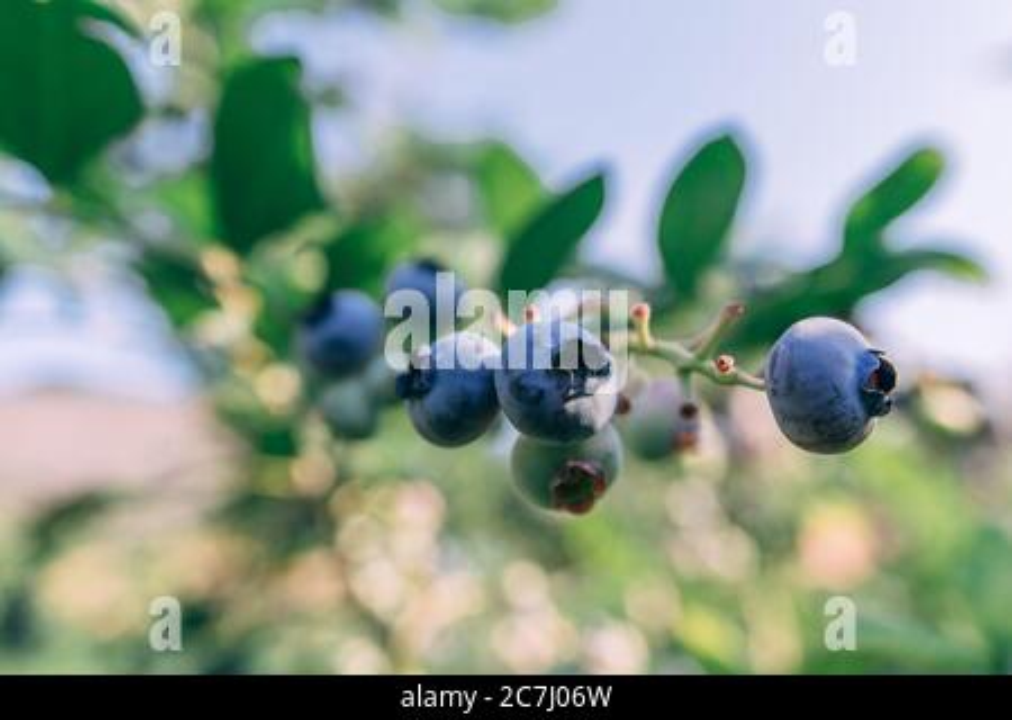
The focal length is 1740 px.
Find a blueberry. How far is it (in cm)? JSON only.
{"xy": [828, 385], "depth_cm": 18.4}
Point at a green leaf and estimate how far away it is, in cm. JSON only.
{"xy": [842, 289], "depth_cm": 23.3}
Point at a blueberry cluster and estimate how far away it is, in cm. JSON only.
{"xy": [576, 388], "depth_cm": 18.8}
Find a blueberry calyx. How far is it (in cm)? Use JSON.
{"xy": [880, 385], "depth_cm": 18.9}
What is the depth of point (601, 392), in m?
0.192
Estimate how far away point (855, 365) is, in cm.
18.6
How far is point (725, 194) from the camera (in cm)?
23.4
